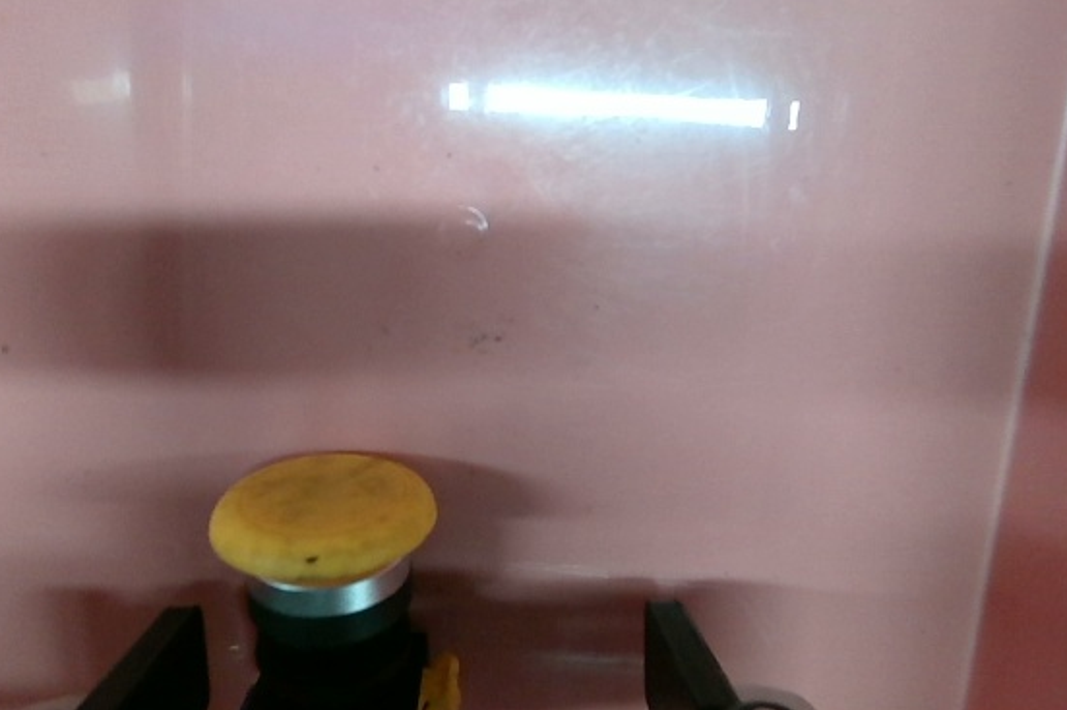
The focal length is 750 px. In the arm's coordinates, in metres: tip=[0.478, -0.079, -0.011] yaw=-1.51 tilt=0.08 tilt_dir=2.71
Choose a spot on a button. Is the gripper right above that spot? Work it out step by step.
Button: pixel (326, 531)
Going straight down, the gripper lands at: (427, 629)
Offset right in the image ~ -0.014 m
Offset up in the image ~ 0.035 m
Image right, in the arm's axes = (cos(yaw), sin(yaw)) = (cos(-1.51), sin(-1.51)) = (0.061, -0.998)
Image up, in the arm's axes = (-sin(yaw), cos(yaw)) = (0.998, 0.061)
Move = offset right * image right + offset up * image up = -0.014 * (0.061, -0.998) + 0.035 * (0.998, 0.061) = (0.034, 0.016) m
Goal = tip + move = (0.478, -0.079) + (0.034, 0.016) = (0.512, -0.063) m
Distance to move = sqrt(0.034**2 + 0.016**2) = 0.038 m
Lined up (within 0.02 m)? 0.038 >= 0.02, so no
